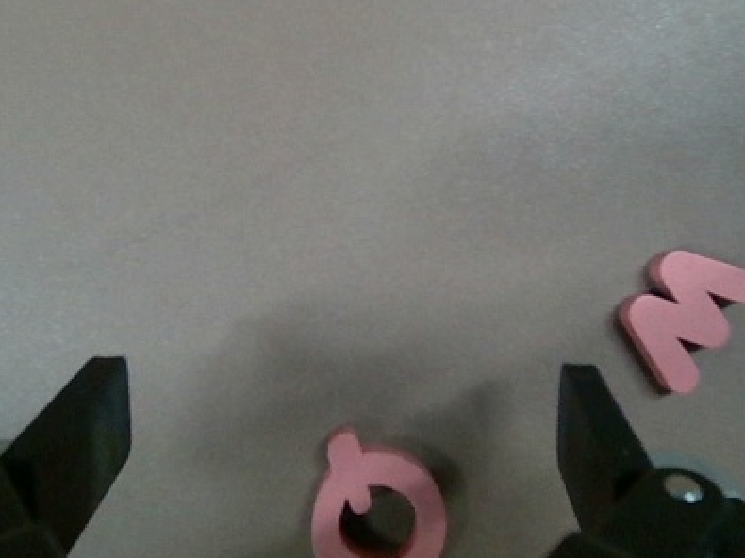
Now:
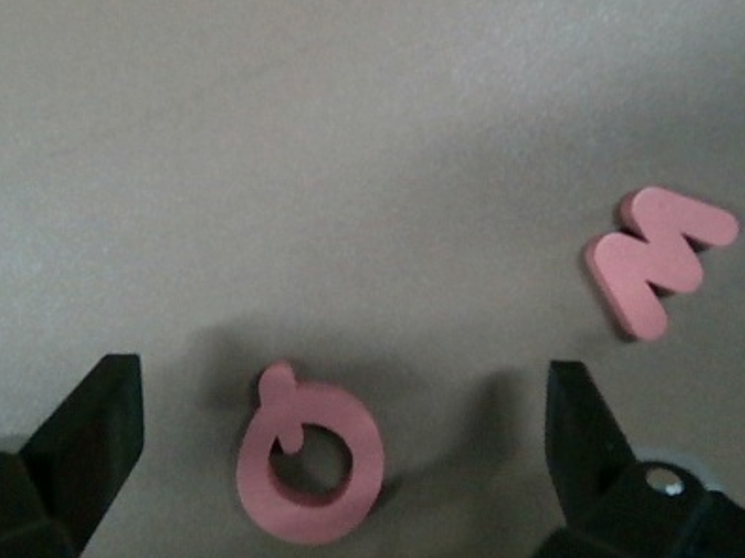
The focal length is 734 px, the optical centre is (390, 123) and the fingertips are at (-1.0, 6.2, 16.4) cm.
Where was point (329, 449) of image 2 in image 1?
[395, 510]
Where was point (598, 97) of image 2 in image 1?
[624, 166]
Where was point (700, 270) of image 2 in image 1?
[727, 326]
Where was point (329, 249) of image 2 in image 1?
[383, 320]
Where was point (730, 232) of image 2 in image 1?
out of view
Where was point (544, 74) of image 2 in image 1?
[572, 147]
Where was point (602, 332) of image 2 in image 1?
[639, 387]
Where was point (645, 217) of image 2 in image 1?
[674, 279]
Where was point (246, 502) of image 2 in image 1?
out of view
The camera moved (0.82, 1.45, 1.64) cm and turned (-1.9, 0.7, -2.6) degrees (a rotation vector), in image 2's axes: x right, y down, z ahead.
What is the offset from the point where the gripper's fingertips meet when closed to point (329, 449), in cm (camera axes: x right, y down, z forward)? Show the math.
Same point in image 1: (395, 510)
Lens distortion: small
Without the rotation = (395, 510) rotated by (1.9, -0.7, 2.6) degrees = (369, 479)
Parallax in x = 369 - 329 = 40 px
Pixels from centre = 369 - 390 = -21 px
Depth = (focal length * move right - pixels from centre * move ahead) / parallax = (734 * 0.82 - (-21) * 1.64) / 40 = (601.88 - (-34.44)) / 40 = 636.32 / 40 = 15.9 cm
Right of the camera = (x - centre x) * depth / focal length = (329 - 390) * 15.9 / 734 = -1.3 cm
Down from the camera = (y - centre y) * depth / focal length = (449 - 123) * 15.9 / 734 = 7.1 cm
Offset = (right, down, depth) - fingertips = (-1.3, 7.1, 15.9) - (-1.0, 6.2, 16.4) = (-0.3, 0.9, -0.5) cm
Between the fingers? yes
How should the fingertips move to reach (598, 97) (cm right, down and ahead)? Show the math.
Same point in image 1: (624, 166)
Lens distortion: small
Without the rotation = (624, 166) rotated by (1.9, -0.7, 2.6) degrees = (612, 152)
Parallax in y = 152 - 97 = 55 px
Pixels from centre = 152 - 123 = 29 px
Depth = (focal length * move down - pixels from centre * move ahead) / parallax = (734 * 1.45 - 29 * 1.64) / 55 = (1064.3 - 47.56) / 55 = 1016.74 / 55 = 18.5 cm
Right of the camera = (x - centre x) * depth / focal length = (598 - 390) * 18.5 / 734 = 5.2 cm
Down from the camera = (y - centre y) * depth / focal length = (97 - 123) * 18.5 / 734 = -0.7 cm
Offset = (right, down, depth) - fingertips = (5.2, -0.7, 18.5) - (-1.0, 6.2, 16.4) = (6.2, -6.9, 2.1) cm
Between the fingers? no
